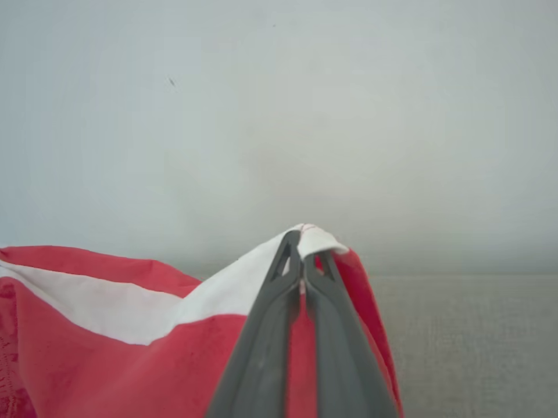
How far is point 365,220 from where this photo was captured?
1.436 feet

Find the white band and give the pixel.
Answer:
(114,308)

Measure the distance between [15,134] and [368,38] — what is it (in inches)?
25.87

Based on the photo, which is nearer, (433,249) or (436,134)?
(436,134)

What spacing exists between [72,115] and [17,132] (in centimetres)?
16.9

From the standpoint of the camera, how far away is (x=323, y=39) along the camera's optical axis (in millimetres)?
321

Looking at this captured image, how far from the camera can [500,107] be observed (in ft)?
0.96

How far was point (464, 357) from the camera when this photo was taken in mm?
199

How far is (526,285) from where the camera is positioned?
0.23 meters

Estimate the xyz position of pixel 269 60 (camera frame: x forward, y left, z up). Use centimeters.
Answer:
(35.4, 1.0, 17.6)

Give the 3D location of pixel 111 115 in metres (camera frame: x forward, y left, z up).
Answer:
(0.482, 0.259, 0.145)

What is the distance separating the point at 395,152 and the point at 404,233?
0.449 feet

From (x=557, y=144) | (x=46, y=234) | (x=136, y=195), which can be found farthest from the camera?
(x=46, y=234)

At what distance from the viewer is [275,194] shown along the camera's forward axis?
1.534ft

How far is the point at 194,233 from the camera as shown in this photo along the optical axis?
590 mm

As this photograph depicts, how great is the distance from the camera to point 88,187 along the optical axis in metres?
0.61

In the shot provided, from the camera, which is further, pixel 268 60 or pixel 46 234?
pixel 46 234

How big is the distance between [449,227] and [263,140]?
0.30m
